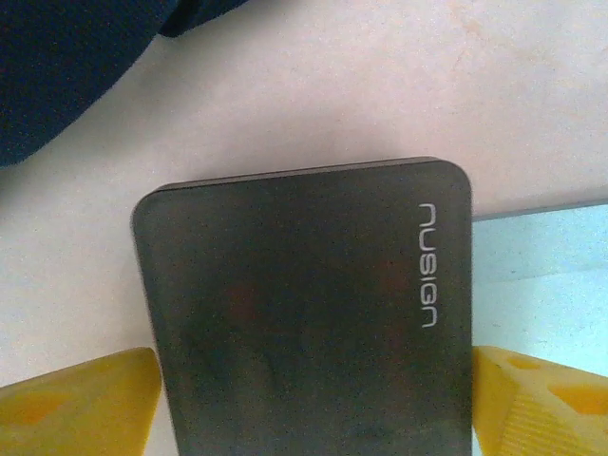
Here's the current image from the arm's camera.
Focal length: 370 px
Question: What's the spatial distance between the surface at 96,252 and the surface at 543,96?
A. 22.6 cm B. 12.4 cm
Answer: B

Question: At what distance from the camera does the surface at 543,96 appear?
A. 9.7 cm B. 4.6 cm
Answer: A

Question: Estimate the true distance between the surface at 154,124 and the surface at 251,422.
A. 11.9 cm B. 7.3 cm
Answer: B

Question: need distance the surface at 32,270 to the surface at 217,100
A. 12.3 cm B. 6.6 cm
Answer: B

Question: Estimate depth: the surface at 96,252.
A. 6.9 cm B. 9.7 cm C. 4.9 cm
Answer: B

